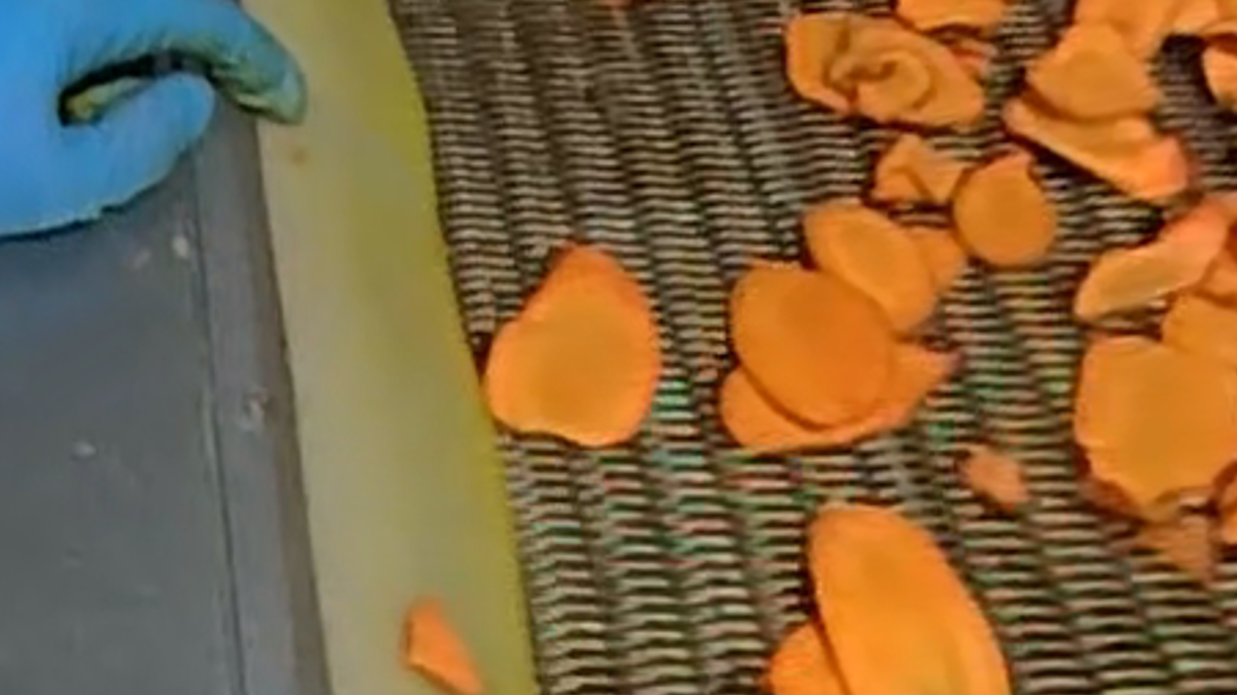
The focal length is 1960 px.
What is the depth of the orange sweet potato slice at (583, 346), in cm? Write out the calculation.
Endpoints: (579, 245), (579, 446)
Actual size ≈ 5.6 cm
Size in the image = 446 − 245 = 201 px
Depth = focal length × actual size / size in the image = 1960 × 5.6 / 201 = 54.6 cm
